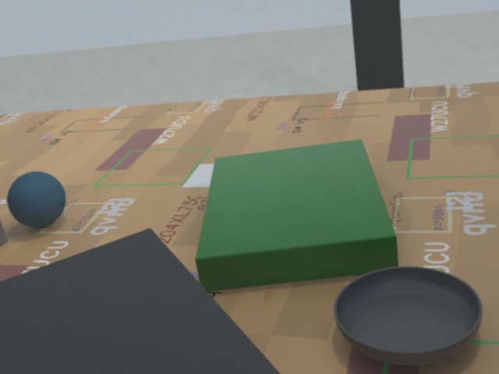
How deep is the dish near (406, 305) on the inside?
0.5 inches.
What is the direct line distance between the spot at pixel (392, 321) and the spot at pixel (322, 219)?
3.4 inches.
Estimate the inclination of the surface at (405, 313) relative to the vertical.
90°.
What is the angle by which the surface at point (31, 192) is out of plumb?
38°.
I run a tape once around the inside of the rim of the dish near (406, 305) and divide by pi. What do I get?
2.7 inches.
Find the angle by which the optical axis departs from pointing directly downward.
66°.
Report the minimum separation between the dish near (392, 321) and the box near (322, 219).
0.8 inches.
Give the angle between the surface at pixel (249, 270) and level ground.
90°.
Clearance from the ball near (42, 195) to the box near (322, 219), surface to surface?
4.5 inches.
